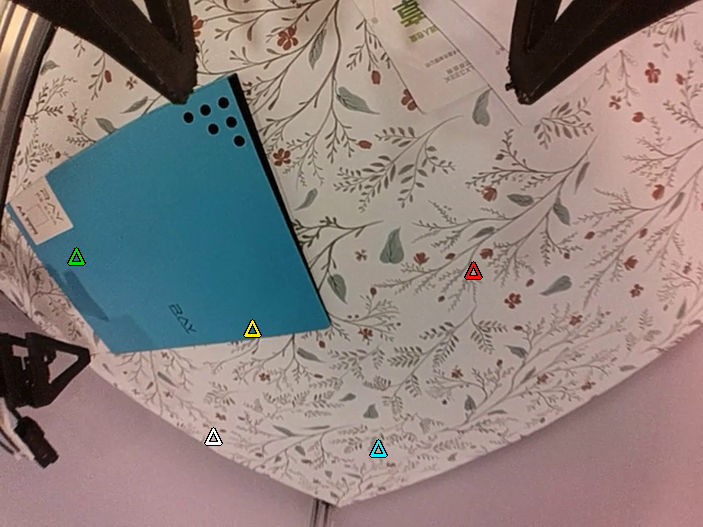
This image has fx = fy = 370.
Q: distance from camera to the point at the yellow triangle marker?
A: 360 millimeters
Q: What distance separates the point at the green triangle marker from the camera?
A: 314 millimeters
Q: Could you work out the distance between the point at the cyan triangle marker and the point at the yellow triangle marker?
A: 259 millimeters
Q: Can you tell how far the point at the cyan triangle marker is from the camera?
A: 477 millimeters
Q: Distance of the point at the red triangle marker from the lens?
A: 309 millimeters
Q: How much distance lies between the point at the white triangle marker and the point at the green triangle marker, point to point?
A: 332 millimeters
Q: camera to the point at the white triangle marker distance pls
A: 499 millimeters
